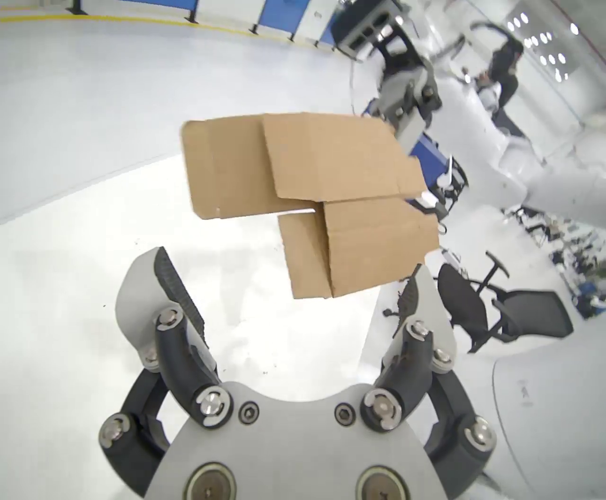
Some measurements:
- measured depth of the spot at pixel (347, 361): 0.45 m.
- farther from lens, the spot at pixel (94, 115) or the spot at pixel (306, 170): The spot at pixel (94, 115).
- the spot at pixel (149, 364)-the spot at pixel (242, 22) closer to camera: The spot at pixel (149, 364).
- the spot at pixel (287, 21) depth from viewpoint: 3.85 m.
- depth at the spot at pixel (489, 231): 4.07 m.
